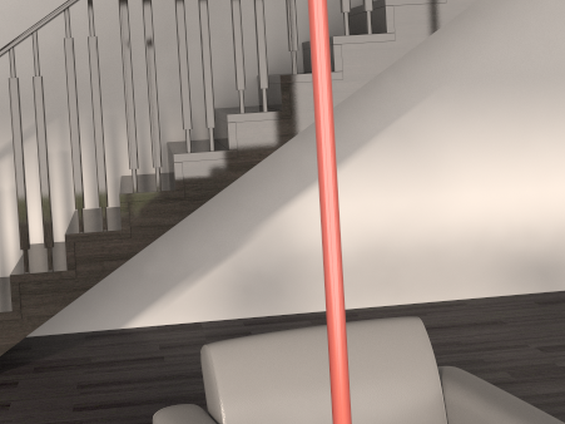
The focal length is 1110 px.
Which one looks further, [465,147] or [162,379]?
[465,147]

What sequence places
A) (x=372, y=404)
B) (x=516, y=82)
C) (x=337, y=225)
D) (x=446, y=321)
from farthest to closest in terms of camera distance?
(x=516, y=82)
(x=446, y=321)
(x=372, y=404)
(x=337, y=225)

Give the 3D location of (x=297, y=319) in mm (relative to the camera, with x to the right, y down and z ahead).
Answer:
(85, 612, 6487)

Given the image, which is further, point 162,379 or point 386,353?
point 162,379

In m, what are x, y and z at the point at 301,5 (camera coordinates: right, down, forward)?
(0.11, -1.20, 6.42)

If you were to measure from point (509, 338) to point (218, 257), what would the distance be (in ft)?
5.71

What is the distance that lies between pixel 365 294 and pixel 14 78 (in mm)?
2523

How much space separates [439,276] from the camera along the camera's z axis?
6726mm

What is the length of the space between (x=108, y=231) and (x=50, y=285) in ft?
1.25

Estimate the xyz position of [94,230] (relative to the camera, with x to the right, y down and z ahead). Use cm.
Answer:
(-93, 9, 549)

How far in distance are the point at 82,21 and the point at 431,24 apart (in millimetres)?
2035

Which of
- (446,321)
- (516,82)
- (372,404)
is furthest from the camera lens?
(516,82)

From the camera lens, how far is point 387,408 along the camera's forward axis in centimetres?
310

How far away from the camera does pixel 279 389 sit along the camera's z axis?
3.03 meters

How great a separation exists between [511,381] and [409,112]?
206 centimetres

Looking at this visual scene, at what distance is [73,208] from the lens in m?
6.38

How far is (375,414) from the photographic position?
3087 mm

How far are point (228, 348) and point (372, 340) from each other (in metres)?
0.41

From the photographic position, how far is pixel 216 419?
9.91ft

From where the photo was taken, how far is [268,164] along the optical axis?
6.51m

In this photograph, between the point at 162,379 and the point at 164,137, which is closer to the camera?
the point at 162,379

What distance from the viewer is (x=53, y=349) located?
6.11m

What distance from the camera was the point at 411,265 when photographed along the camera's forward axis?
669cm
